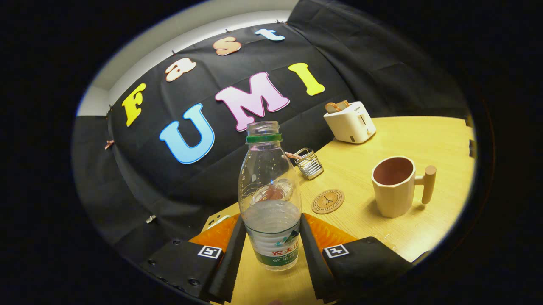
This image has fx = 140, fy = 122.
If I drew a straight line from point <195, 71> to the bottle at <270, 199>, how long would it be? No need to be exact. About 943mm.
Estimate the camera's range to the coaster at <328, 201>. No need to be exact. About 307mm.
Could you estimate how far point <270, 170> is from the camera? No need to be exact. About 107mm.
